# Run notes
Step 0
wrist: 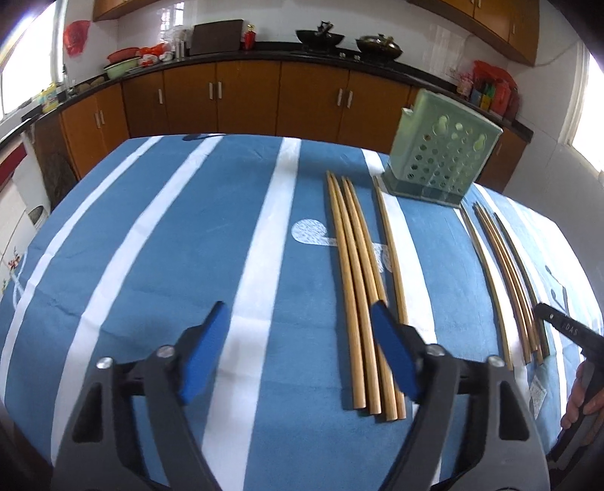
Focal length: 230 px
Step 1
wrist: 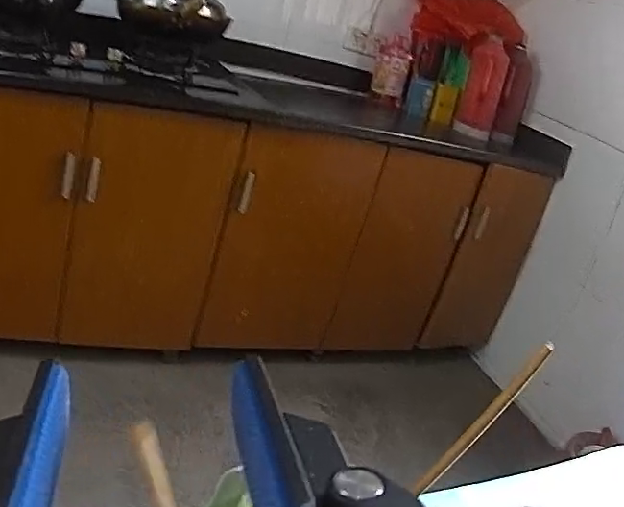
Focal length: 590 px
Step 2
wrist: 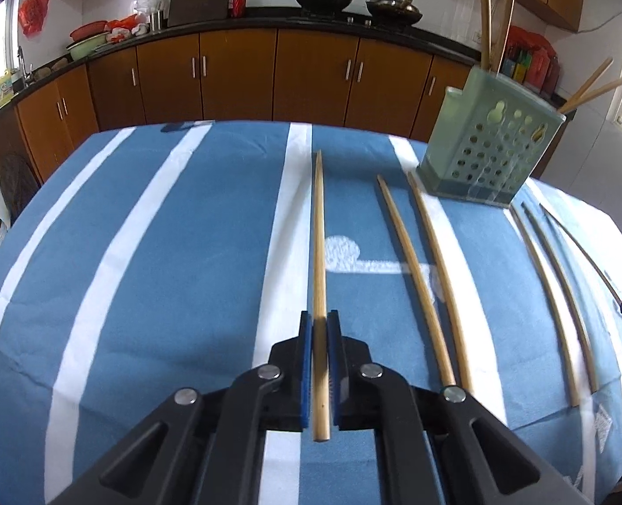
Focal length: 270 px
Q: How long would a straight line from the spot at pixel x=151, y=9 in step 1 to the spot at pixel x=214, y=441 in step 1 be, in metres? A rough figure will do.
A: 1.09
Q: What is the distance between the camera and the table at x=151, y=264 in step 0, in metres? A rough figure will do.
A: 0.17
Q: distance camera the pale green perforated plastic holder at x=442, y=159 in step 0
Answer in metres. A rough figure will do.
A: 0.23
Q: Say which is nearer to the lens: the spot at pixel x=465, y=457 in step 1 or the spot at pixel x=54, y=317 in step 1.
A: spot at pixel x=54, y=317 in step 1
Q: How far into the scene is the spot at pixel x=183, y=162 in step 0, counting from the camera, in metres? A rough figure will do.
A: 0.28
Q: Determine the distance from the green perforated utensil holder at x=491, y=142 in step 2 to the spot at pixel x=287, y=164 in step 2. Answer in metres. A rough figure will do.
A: 0.20
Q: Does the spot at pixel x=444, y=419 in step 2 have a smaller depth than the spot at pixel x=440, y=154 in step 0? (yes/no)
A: Yes
